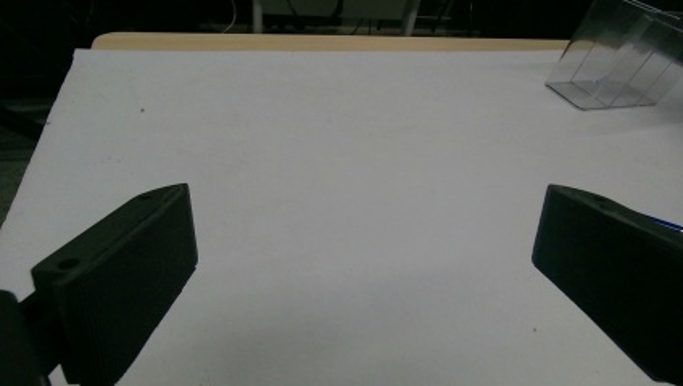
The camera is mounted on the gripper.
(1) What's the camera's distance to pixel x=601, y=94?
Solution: 37.9 cm.
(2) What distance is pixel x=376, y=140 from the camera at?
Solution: 28.3 cm.
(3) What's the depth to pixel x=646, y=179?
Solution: 30.2 cm.
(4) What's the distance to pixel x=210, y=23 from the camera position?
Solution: 167.0 cm.
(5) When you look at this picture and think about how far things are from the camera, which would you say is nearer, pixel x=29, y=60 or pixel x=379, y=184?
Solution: Pixel x=379, y=184.
